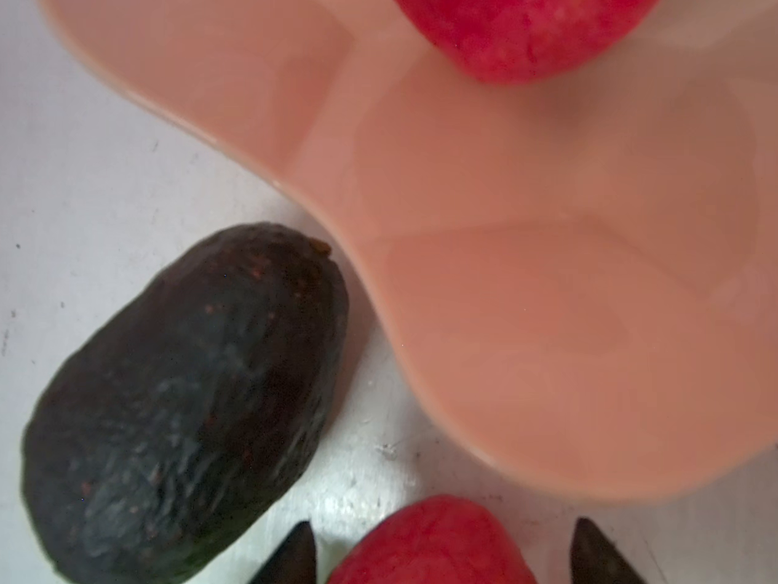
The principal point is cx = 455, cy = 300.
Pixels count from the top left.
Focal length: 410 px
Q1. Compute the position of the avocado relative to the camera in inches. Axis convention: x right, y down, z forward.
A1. (-2.0, 0.9, 3.2)

